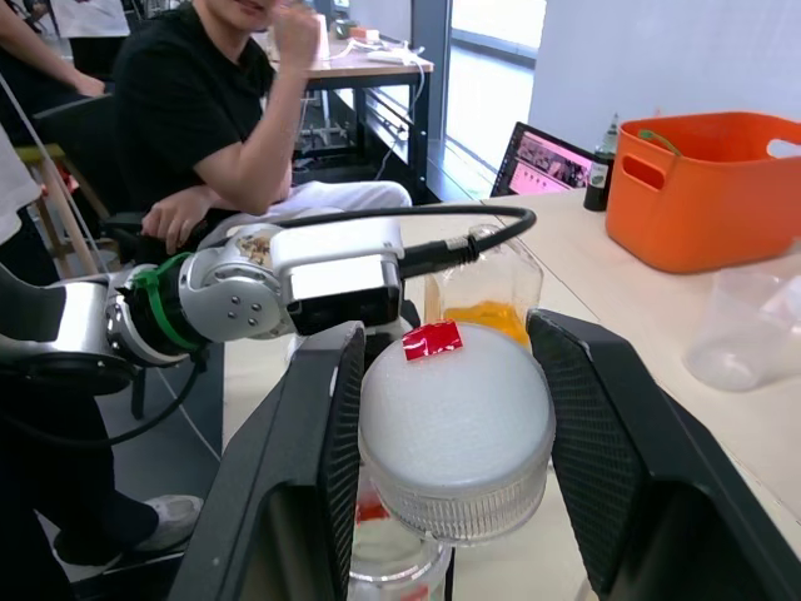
To fit around the cap, the fingers should spread three centimetres.
The depth of the cap is eight centimetres.
